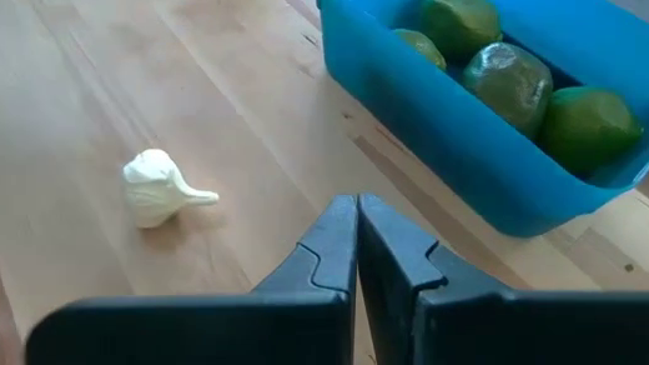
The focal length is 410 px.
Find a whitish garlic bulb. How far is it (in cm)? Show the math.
Location: (159, 194)
Edges: (153, 149), (177, 211)
Size in the image = sqrt((177 - 153)**2 + (211 - 149)**2) = 66 px
True size ~ 3.0 cm
Distance = focal length * true size / size in the image = 410 * 3.0 / 66 = 18.6 cm
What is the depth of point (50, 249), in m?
0.186
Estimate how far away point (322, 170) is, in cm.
22.3
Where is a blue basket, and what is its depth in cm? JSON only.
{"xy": [603, 50], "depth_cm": 23.4}
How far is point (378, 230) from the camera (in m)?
0.080
